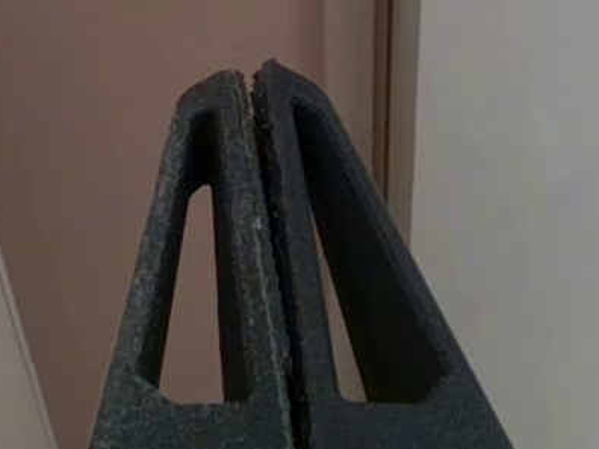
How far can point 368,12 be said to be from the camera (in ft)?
2.105

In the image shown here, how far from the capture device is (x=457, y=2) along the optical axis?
625 mm

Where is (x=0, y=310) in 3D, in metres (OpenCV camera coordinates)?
(-0.195, 0.056, 0.627)

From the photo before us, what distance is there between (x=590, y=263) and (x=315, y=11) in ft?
1.005

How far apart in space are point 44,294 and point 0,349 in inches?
7.27

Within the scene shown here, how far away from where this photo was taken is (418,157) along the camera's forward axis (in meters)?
0.699

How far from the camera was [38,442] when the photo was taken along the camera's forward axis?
700 mm

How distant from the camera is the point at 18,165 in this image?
2.332 ft

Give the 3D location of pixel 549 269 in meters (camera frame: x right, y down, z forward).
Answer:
(0.189, 0.033, 0.797)

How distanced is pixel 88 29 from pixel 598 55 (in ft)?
1.111

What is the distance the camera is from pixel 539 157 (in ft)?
2.363

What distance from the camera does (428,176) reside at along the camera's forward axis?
2.332 feet

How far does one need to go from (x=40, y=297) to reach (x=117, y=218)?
0.105 meters

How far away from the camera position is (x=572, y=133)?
2.333 ft

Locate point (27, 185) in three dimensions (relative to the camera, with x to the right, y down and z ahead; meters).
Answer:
(-0.205, -0.029, 0.724)

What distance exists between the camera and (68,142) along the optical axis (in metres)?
0.705
